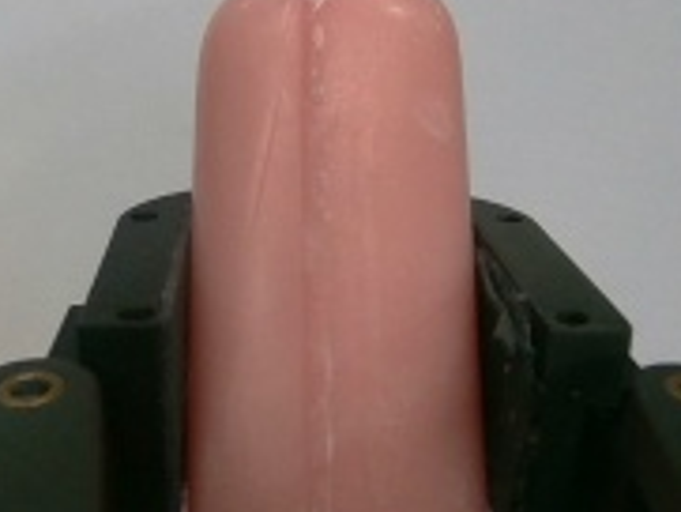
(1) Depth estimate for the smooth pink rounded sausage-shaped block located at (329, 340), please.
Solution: 8 centimetres
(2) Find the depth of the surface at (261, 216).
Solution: 9 centimetres
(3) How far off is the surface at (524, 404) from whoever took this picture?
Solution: 8 centimetres
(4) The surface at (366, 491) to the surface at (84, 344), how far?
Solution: 3 centimetres
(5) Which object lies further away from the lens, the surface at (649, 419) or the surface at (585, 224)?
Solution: the surface at (585, 224)
